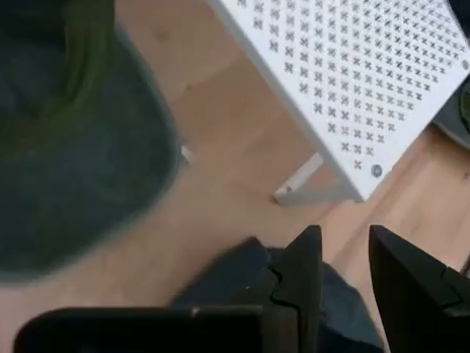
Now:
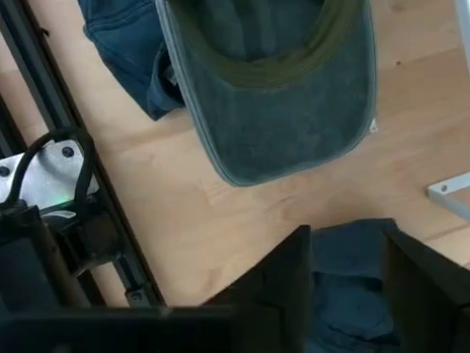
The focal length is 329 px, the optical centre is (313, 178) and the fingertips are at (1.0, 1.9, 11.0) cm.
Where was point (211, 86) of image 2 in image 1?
out of view
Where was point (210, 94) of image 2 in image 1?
out of view
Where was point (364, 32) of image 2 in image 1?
[129, 57]
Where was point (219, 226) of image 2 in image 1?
out of view
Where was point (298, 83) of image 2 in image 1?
[68, 134]
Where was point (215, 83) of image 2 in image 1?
out of view
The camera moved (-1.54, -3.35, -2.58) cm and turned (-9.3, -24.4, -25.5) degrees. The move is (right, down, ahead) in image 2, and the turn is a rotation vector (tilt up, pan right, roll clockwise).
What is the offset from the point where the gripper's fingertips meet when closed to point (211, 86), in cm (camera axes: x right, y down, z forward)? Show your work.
Same point in image 1: out of view, so can't triangulate
Depth: about 21.4 cm
Right of the camera = (x - centre x) * depth / focal length = (211 - 313) * 21.4 / 329 = -6.6 cm
Down from the camera = (y - centre y) * depth / focal length = (86 - 178) * 21.4 / 329 = -6.0 cm
From the fingertips = (right, down, depth) - fingertips = (-6.6, -6.0, 21.4) - (1.0, 1.9, 11.0) = (-7.6, -7.9, 10.4) cm
Between the fingers? no
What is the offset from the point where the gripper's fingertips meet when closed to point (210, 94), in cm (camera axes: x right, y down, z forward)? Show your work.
Same point in image 1: out of view, so can't triangulate
Depth: about 21.2 cm
Right of the camera = (x - centre x) * depth / focal length = (210 - 313) * 21.2 / 329 = -6.6 cm
Down from the camera = (y - centre y) * depth / focal length = (94 - 178) * 21.2 / 329 = -5.4 cm
From the fingertips = (right, down, depth) - fingertips = (-6.6, -5.4, 21.2) - (1.0, 1.9, 11.0) = (-7.6, -7.3, 10.2) cm
Between the fingers? no
